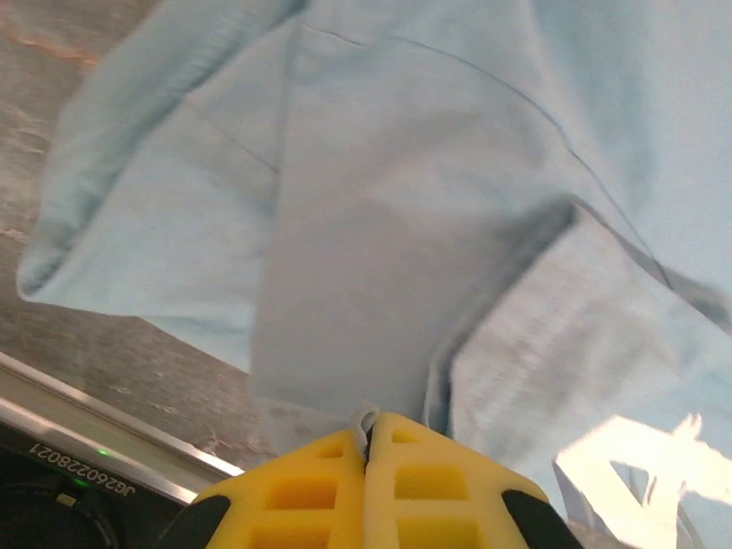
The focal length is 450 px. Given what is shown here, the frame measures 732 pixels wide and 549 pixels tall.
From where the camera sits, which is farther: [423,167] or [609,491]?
[609,491]

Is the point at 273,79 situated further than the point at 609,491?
No

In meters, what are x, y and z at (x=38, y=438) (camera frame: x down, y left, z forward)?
(0.072, 0.142, 0.197)

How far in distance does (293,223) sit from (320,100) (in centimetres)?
4.8

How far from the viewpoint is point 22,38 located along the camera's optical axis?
15.7 centimetres

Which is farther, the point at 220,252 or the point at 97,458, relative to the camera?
the point at 97,458

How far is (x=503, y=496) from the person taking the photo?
0.06 meters

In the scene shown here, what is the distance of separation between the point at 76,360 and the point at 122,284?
57 mm

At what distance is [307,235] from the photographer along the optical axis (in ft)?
0.58

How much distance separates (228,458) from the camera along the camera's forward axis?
0.672 feet

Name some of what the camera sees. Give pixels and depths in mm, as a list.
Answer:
- cloth (368, 419): 89 mm

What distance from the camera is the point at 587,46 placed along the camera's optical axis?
6.70 inches

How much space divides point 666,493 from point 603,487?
33mm

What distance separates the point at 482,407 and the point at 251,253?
0.11m

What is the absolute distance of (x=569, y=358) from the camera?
0.584 feet

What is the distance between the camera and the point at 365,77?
0.17 m

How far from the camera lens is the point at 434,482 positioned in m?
0.07

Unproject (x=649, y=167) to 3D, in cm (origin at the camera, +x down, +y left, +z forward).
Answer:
(-4.4, -11.8, 18.3)
